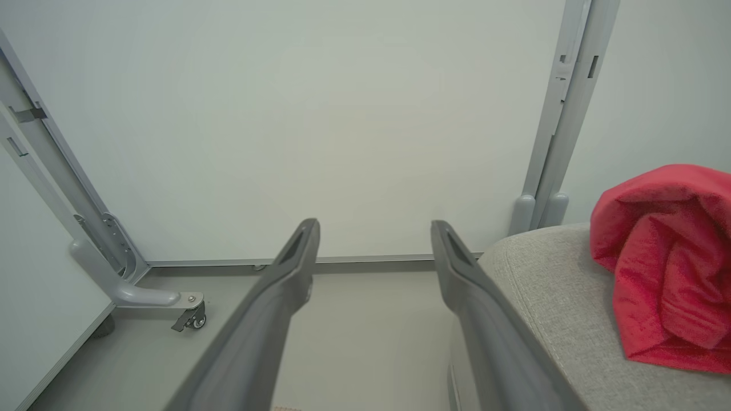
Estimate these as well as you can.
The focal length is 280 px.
<question>Could you estimate how far the point at x=404, y=145 is from the camera? I need it in mm. Just the number.</question>
<answer>550</answer>
<question>How far off is the point at x=491, y=313 from the point at x=599, y=61? I need it in mm. Just the number.</question>
<answer>596</answer>
<question>Find the depth of the point at x=350, y=322. I need it in mm. Just the number.</question>
<answer>637</answer>
<question>How far away from the viewer does the point at x=491, y=313 sit? I need it in mm. Just the number.</question>
<answer>69</answer>
<question>Please tell me the depth of the point at x=239, y=322 as seen from the camera. I need it in mm. Just the number.</question>
<answer>68</answer>
<question>For this image, is the camera closer to the point at x=493, y=311 or not, when compared with the point at x=599, y=61?</question>
<answer>yes</answer>
<question>Work out how far the point at x=260, y=371 is from the camera's viewpoint. I need it in mm. Just the number.</question>
<answer>62</answer>
